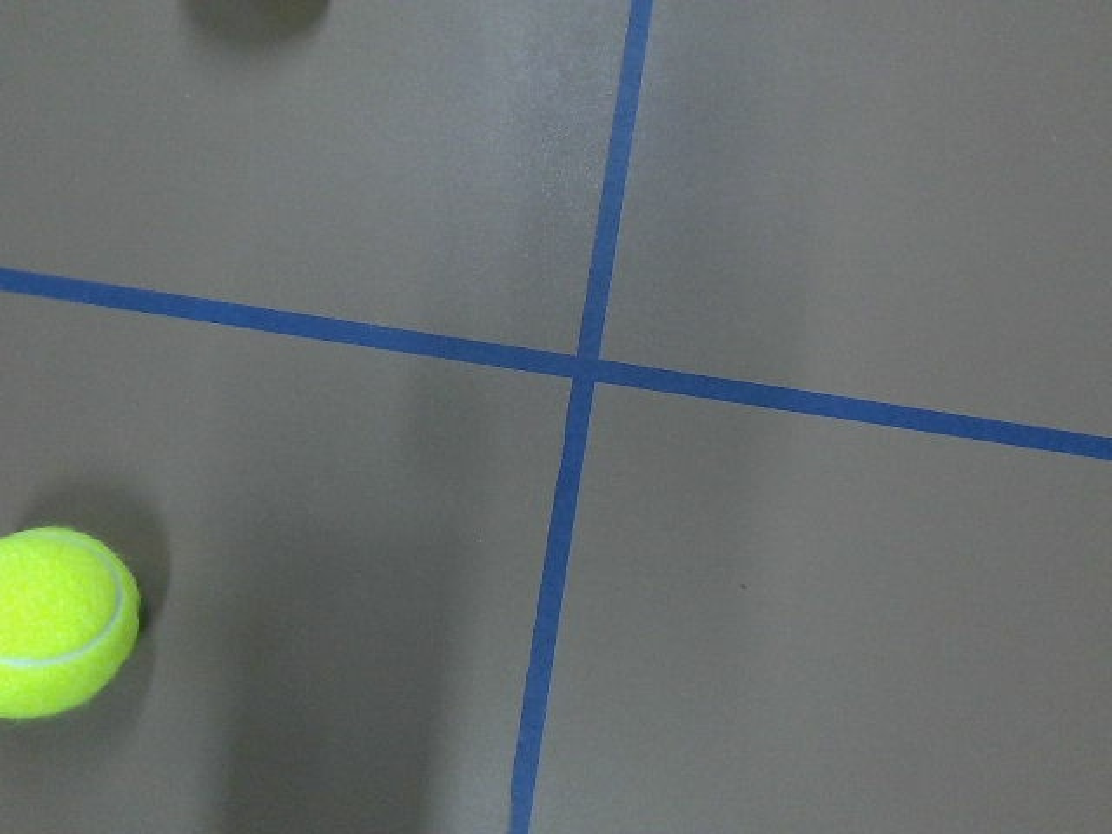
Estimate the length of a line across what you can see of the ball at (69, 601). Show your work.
True size ≈ 6.4 cm
Opposite edges: (69, 530), (69, 708)
Size in the image = 708 - 530 = 178 px
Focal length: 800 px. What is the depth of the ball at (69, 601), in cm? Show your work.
Depth = focal length * true size / size in the image = 800 * 6.4 / 178 = 28.8 cm
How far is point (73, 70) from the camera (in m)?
0.364
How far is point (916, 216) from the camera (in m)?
0.371
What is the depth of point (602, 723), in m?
0.340
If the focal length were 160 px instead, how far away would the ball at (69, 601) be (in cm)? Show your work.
Depth = focal length * true size / size in the image = 160 * 6.4 / 178 = 5.8 cm
